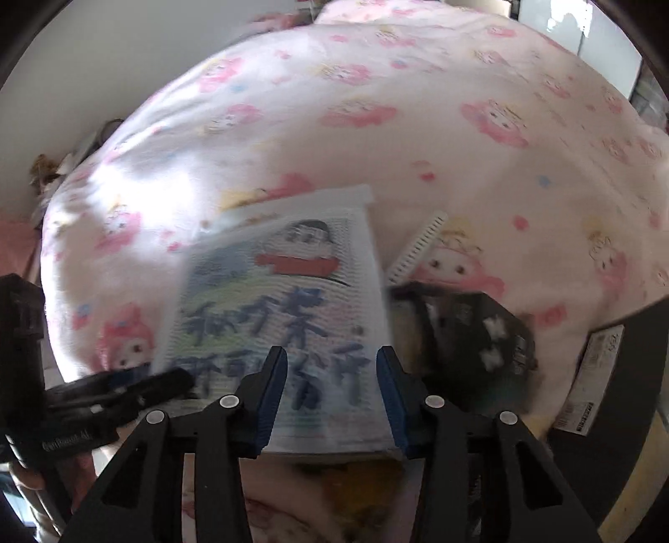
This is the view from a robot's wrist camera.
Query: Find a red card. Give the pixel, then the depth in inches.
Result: I can't tell, because I don't see any red card.
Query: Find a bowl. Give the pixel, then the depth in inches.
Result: I'd need a view that shows the bowl, and this one doesn't.
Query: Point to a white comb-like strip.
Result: (418, 246)
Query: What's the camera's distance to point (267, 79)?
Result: 11.2 in.
